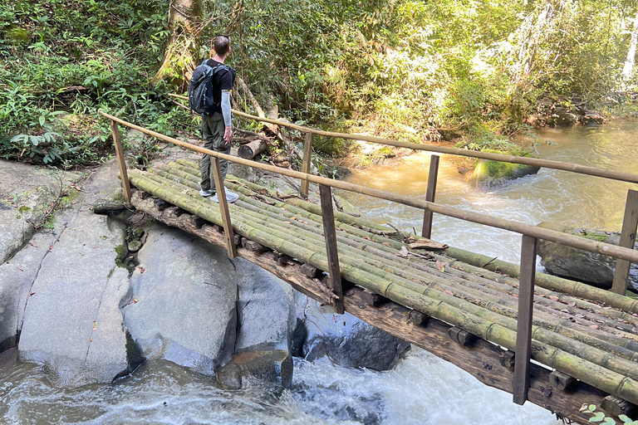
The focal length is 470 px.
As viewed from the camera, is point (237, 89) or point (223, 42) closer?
point (223, 42)

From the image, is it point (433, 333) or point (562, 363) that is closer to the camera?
point (562, 363)

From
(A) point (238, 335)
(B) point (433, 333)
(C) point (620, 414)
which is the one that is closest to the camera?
(C) point (620, 414)

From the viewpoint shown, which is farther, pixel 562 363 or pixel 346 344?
pixel 346 344

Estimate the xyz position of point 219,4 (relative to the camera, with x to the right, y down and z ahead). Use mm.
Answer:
(-1740, -3646, 8320)

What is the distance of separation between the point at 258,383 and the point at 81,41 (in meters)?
7.39

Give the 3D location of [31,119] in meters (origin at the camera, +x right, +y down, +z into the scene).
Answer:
(-4.09, -1.33, 6.76)

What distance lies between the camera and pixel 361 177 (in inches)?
422

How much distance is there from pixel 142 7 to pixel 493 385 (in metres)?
9.66

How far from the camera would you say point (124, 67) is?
848 centimetres

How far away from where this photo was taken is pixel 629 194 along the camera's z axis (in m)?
3.63

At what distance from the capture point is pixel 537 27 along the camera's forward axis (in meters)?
14.2

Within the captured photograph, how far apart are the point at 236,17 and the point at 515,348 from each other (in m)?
7.44

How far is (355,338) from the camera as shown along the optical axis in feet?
17.4

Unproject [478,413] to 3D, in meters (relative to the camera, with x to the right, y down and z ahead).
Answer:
(1.59, 2.00, 4.71)

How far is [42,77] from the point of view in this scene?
766 centimetres

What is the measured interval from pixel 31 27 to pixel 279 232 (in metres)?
7.54

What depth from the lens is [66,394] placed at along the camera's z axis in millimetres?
4340

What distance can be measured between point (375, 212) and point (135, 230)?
4.36 meters

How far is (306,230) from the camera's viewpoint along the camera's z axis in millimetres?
4785

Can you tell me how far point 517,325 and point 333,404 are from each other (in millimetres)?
2558

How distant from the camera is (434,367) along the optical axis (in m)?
5.28

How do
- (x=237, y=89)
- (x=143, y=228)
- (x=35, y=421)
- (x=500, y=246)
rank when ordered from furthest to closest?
(x=237, y=89), (x=500, y=246), (x=143, y=228), (x=35, y=421)
